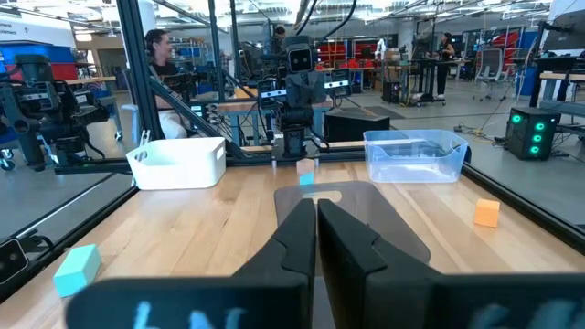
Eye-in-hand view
- In the wrist cam, what up/down offset separates the end effector's pointing axis from the small teal block located at 76,273, in centimeters?
= down by 19.5
- left or right of the jaws: the small teal block located at 76,273
= left
- Still short of the orange block located at 486,206 after the jaws advance 50 cm straight ahead? Return a boolean.
= false
